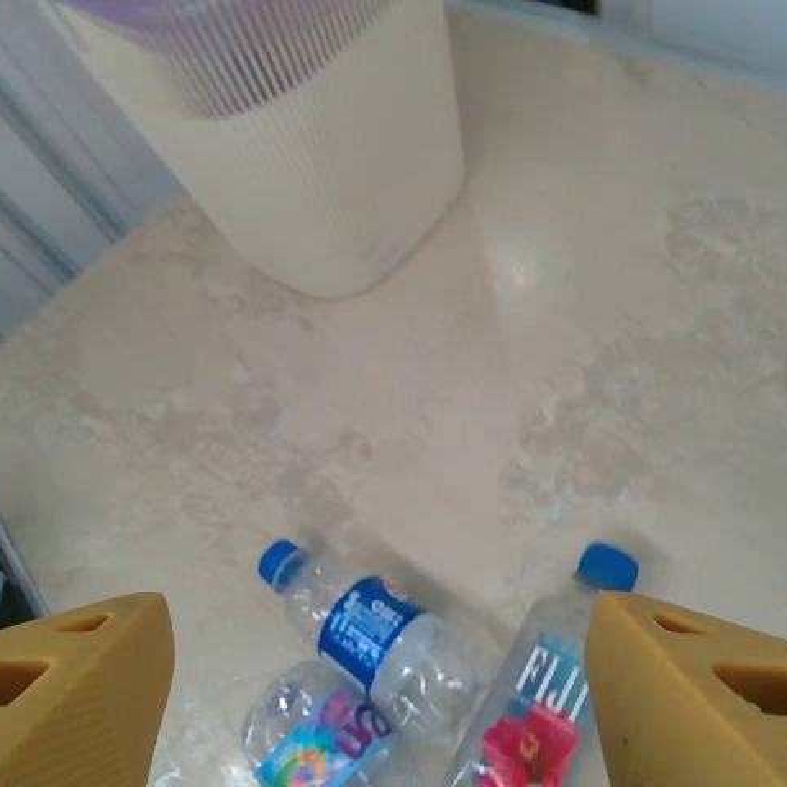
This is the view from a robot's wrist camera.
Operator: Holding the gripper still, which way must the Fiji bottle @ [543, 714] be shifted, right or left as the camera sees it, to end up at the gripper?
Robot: Left
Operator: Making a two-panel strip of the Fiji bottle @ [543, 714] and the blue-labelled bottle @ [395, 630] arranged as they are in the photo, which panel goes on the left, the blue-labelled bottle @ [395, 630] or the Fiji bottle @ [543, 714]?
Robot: The blue-labelled bottle
